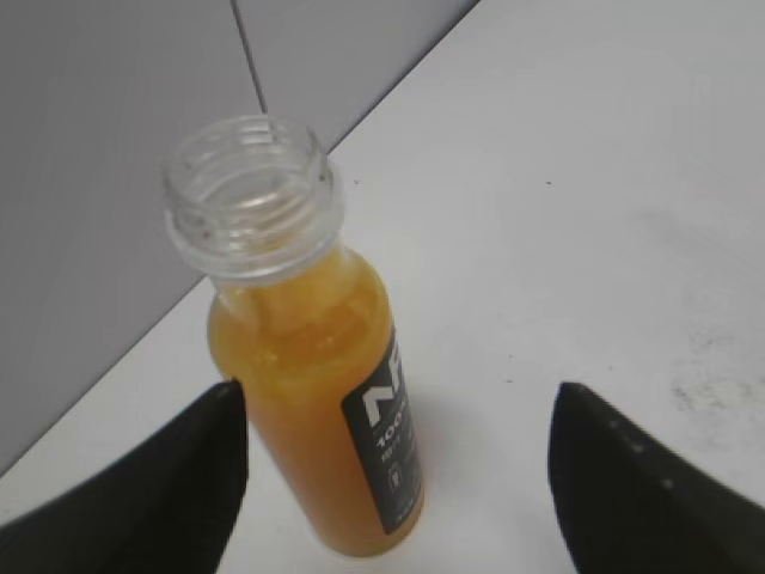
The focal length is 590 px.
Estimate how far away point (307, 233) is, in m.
0.13
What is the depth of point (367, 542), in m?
0.23
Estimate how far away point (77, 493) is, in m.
0.08
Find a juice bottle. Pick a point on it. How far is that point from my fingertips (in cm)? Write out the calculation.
Where the fingertips would meet: at (393, 421), depth ≈ 12.0 cm
Juice bottle: at (304, 334), depth ≈ 14.4 cm
Ahead = object depth - fingertip depth = 14.4 - 12.0 = 2.4 cm
Right of the fingertips ≈ -2.2 cm
Down from the fingertips ≈ -1.5 cm
Straight-line distance = √(ahead² + right² + down²) = √(2.4² + (-2.2)² + (-1.5)²) = 3.6 cm
